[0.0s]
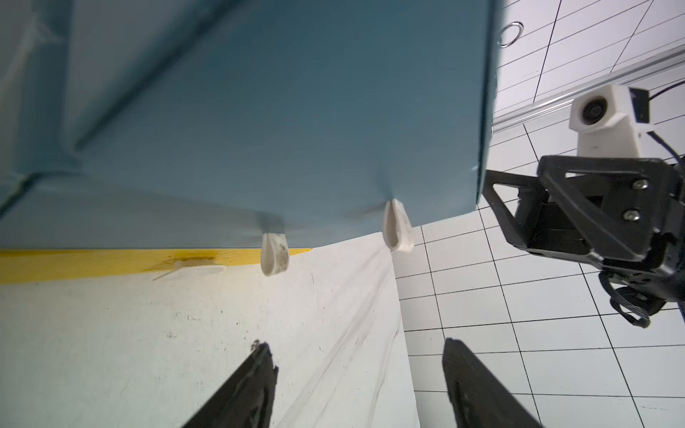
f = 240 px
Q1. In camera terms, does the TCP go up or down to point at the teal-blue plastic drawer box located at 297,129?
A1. up

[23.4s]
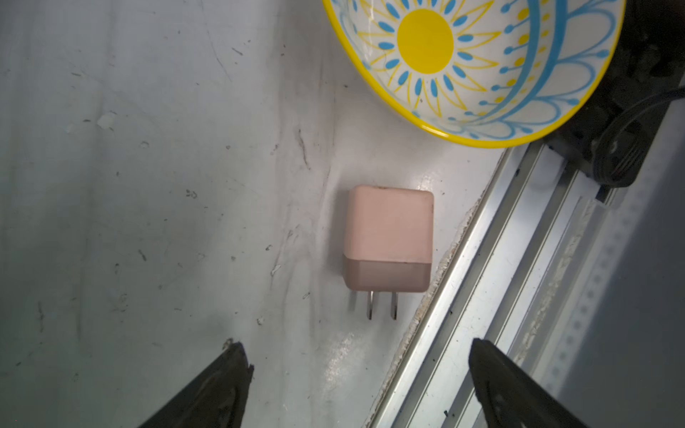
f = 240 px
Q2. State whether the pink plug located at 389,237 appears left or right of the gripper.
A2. right

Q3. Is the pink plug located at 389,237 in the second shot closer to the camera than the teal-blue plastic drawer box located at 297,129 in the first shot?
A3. no

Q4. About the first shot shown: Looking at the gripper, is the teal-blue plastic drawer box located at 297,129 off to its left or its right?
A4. left

